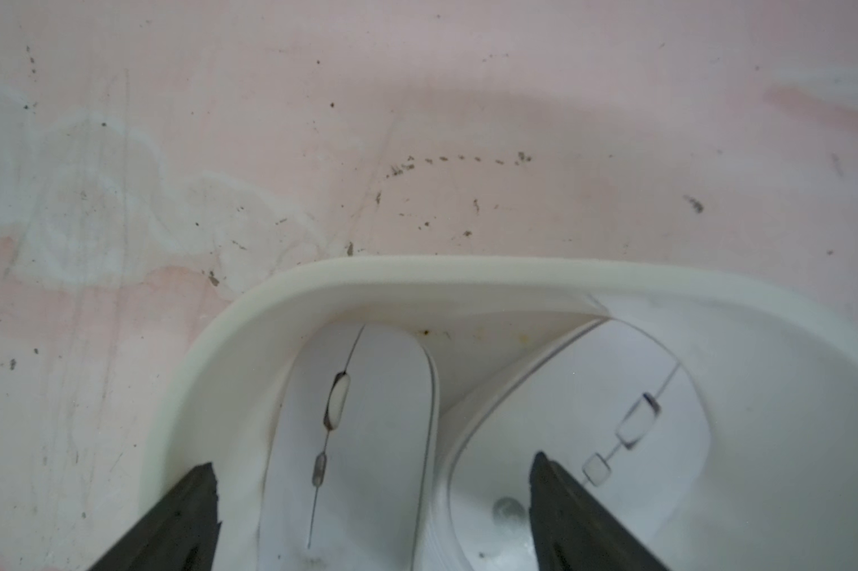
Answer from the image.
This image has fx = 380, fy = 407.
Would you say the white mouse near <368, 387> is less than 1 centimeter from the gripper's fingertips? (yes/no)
no
